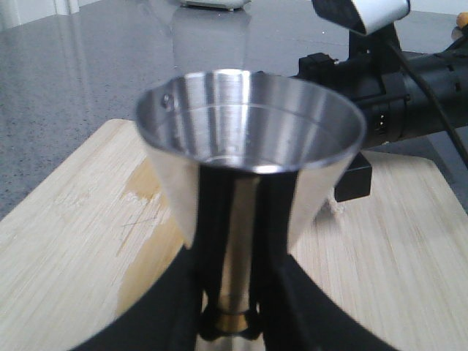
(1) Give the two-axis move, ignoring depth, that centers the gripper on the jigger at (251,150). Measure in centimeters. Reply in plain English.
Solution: Aligning the claw with the jigger in the gripper's frame takes 0.5 centimetres to the right and 3.7 centimetres up.
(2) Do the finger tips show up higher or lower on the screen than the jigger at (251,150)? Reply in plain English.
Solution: The finger tips are lower in the picture.
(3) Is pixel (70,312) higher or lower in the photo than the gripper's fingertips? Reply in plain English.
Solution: Pixel (70,312) is lower in the photo.
